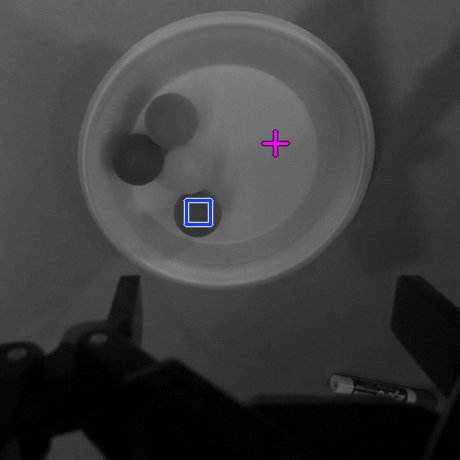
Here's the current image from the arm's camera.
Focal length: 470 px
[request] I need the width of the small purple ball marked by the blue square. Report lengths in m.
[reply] 0.037 metres.
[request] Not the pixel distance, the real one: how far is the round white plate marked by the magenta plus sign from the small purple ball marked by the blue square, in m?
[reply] 0.082 metres.
